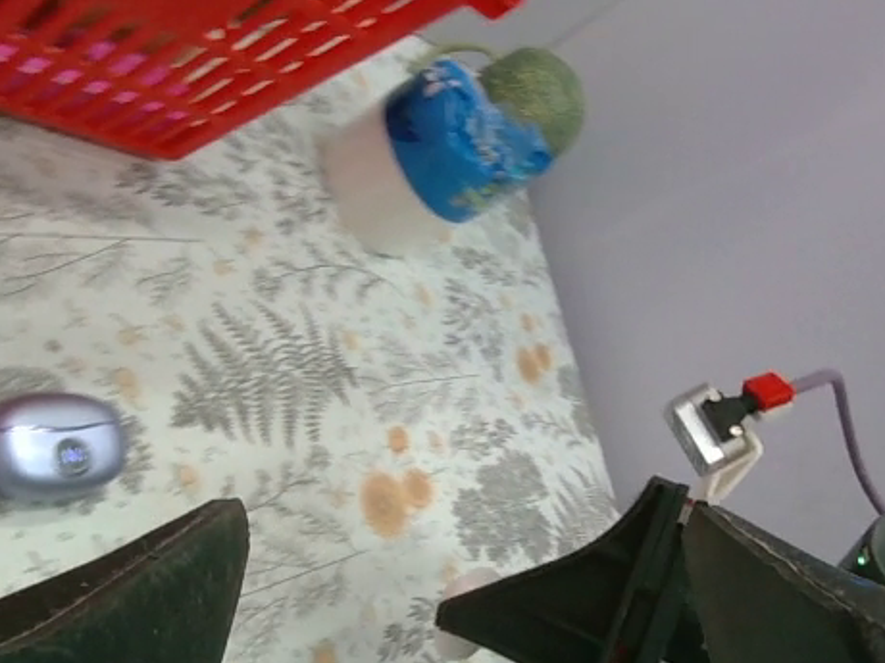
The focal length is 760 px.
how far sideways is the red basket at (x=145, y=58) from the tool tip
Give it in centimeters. Roughly 15.5 centimeters left.
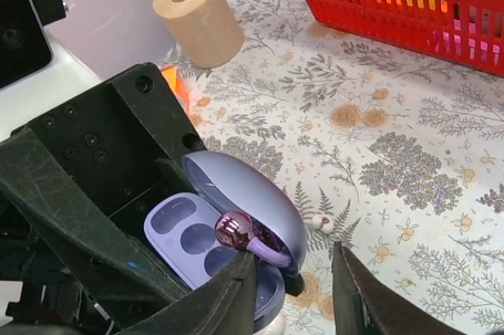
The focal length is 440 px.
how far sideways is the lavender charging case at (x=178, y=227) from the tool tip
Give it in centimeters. Roughly 4.4 centimeters left.
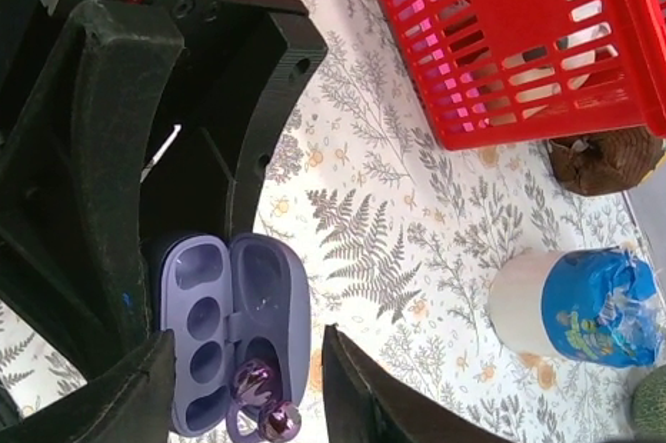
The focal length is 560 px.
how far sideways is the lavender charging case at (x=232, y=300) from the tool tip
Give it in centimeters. Roughly 0.5 centimeters left.
